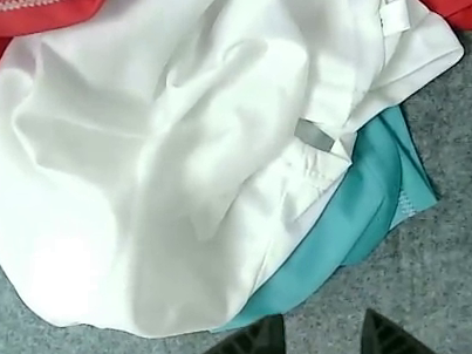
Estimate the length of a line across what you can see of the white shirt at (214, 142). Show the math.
Actual size ≈ 12.5 cm
Opposite edges: (78, 24), (310, 225)
Apparent size = √((310 - 78)² + (225 - 24)²) = 307 px
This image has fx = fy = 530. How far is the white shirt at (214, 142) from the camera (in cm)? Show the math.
Distance = focal length × actual size / apparent size = 530 × 12.5 / 307 = 21.6 cm
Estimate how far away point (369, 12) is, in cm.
23.8
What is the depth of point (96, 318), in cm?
20.0
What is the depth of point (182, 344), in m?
0.310
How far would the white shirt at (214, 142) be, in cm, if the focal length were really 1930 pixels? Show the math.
Distance = focal length × actual size / apparent size = 1930 × 12.5 / 307 = 78.6 cm
